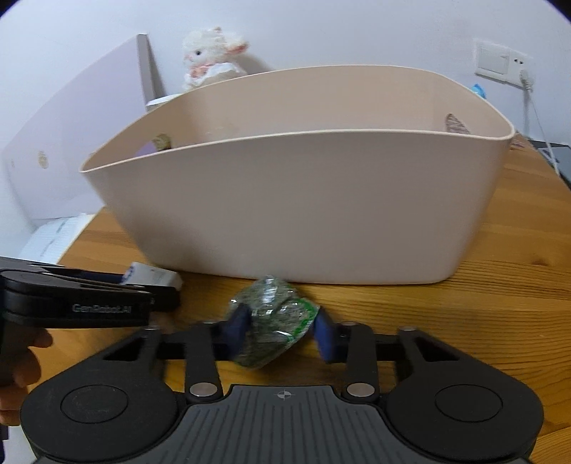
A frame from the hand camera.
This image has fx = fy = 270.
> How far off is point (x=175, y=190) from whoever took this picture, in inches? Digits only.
5.1
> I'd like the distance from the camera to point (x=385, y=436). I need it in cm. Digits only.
4.1
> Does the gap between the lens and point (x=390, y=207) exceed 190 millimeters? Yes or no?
No
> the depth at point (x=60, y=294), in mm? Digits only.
85
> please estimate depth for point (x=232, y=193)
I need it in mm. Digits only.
125
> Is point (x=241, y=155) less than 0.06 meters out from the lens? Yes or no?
No
